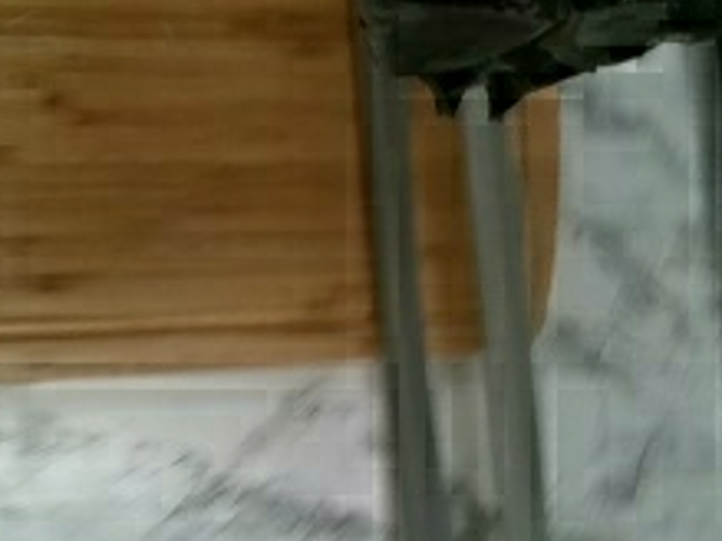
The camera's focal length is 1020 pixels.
1. Please tell me the depth of pixel column 387, row 460 as seen from the camera.
0.434 meters
2. i need the depth for pixel column 522, row 473
0.364 meters
3. Find the depth of pixel column 159, row 14.
0.412 meters
4. Please report the distance between the lens and pixel column 410, row 219.
0.420 meters
5. How much distance lies between pixel column 522, row 473 and pixel column 28, row 179, point to point?
0.216 meters
